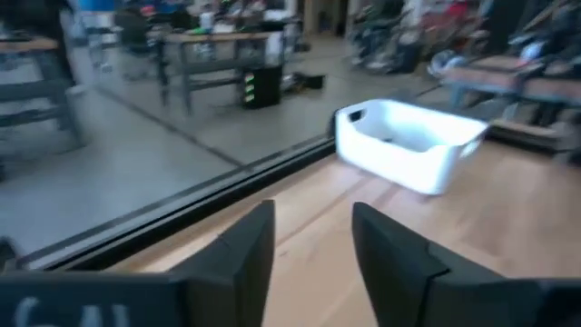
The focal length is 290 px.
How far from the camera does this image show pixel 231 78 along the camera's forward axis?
13.051 ft

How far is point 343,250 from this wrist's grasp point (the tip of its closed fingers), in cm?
22.0

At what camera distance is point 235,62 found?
3728 mm

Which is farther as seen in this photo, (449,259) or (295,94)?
(295,94)

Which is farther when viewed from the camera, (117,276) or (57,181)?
(57,181)

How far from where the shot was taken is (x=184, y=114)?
11.610 ft

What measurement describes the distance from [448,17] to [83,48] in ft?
17.07

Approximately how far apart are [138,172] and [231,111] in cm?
172.3

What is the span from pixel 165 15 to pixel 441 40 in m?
3.85

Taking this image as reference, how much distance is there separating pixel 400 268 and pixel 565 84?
1760 millimetres

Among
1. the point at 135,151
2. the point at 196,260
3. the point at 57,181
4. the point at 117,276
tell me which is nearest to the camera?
the point at 117,276

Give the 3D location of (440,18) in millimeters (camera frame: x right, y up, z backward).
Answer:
(2178, 2173, -4284)

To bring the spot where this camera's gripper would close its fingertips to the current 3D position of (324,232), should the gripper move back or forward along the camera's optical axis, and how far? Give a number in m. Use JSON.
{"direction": "forward", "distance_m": 0.229}

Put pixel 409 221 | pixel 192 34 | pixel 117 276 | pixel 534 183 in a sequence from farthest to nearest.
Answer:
1. pixel 192 34
2. pixel 534 183
3. pixel 409 221
4. pixel 117 276

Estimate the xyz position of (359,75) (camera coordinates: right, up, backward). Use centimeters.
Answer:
(118.8, 159.9, -518.4)

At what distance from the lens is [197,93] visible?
4.22m

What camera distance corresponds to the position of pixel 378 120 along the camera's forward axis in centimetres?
56.4

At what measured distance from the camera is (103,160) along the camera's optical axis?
2.40 m

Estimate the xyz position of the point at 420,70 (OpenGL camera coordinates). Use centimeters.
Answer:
(205.0, 153.6, -468.0)

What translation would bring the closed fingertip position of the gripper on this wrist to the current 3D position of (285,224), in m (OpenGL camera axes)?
(-0.019, -0.050, -0.239)

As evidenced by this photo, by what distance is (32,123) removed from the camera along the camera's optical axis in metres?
2.65

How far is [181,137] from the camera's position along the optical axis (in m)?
2.93

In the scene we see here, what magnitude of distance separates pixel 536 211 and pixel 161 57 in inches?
162.22

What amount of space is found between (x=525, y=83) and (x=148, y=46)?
3863 millimetres

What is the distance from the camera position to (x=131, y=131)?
9.894 ft

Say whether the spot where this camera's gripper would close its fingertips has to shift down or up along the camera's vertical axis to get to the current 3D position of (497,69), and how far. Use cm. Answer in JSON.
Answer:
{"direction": "up", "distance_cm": 52.7}

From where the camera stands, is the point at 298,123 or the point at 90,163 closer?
the point at 90,163
